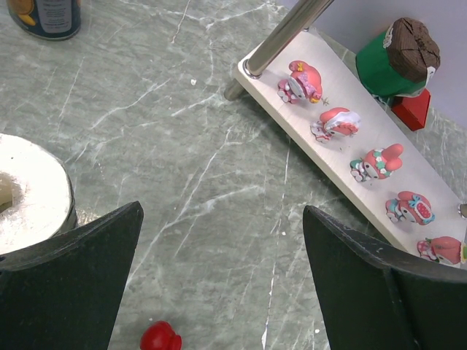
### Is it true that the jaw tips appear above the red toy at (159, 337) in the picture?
Yes.

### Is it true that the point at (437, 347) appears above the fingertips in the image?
No.

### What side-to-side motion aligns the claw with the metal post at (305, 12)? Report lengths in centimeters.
8 centimeters right.

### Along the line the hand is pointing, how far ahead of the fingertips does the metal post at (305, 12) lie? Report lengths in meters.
Roughly 0.23 meters.

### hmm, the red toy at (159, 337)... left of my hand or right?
Left.

